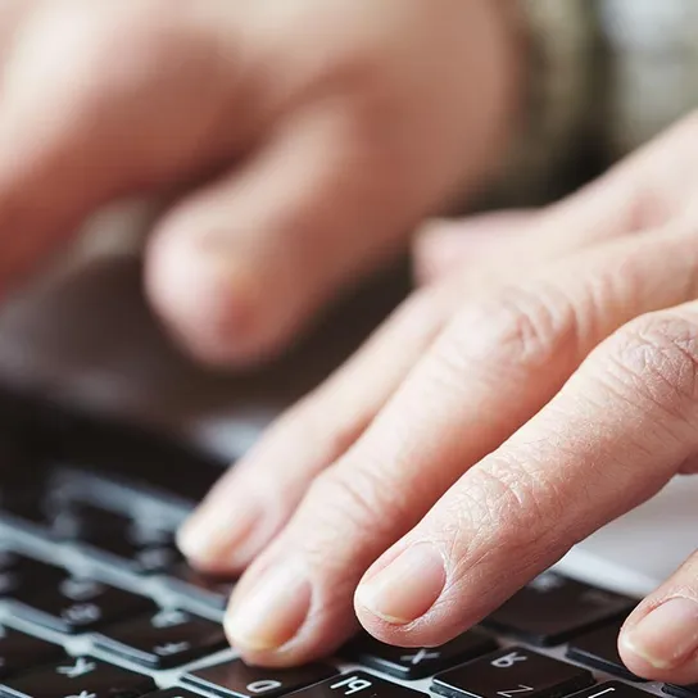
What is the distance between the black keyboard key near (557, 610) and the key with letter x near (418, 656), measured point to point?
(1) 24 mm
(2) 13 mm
1
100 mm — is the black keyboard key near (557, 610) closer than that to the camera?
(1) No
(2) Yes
1
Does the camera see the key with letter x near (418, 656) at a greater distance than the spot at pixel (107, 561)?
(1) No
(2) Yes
1
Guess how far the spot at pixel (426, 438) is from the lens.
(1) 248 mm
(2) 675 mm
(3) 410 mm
1
